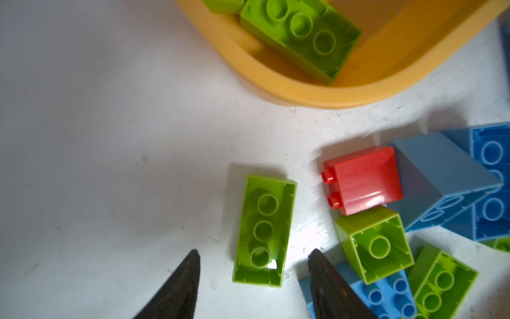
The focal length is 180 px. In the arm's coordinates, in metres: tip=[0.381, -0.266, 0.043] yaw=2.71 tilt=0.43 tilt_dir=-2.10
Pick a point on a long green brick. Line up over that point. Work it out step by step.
Long green brick: at (268, 205)
Going straight down, the gripper lands at: (251, 237)
Error right in the picture ≈ 0.011 m
Error up in the picture ≈ 0.019 m
Picture right, in the arm's axes = (cos(yaw), sin(yaw)) = (cos(2.71), sin(2.71)) = (-0.908, 0.418)
Picture up, in the arm's axes = (-sin(yaw), cos(yaw)) = (-0.418, -0.908)
Move = error right × picture right + error up × picture up = 0.011 × (-0.908, 0.418) + 0.019 × (-0.418, -0.908) = (-0.018, -0.013) m
Target = tip + move = (0.381, -0.266) + (-0.018, -0.013) = (0.363, -0.279) m
Distance to move = √((-0.018)² + (-0.013)²) = 0.022 m
Lined up to begin with (within 0.02 m)? 0.022 ≥ 0.02, so no
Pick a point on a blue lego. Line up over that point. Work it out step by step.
Blue lego: at (445, 181)
Going straight down, the gripper lands at: (251, 237)
Error right in the picture ≈ 0.100 m
Error up in the picture ≈ 0.037 m
Picture right, in the arm's axes = (cos(yaw), sin(yaw)) = (cos(2.71), sin(2.71)) = (-0.908, 0.418)
Picture up, in the arm's axes = (-sin(yaw), cos(yaw)) = (-0.418, -0.908)
Move = error right × picture right + error up × picture up = 0.100 × (-0.908, 0.418) + 0.037 × (-0.418, -0.908) = (-0.106, 0.008) m
Target = tip + move = (0.381, -0.266) + (-0.106, 0.008) = (0.275, -0.258) m
Distance to move = √((-0.106)² + 0.008²) = 0.106 m
Lined up to begin with (within 0.02 m)? 0.106 ≥ 0.02, so no
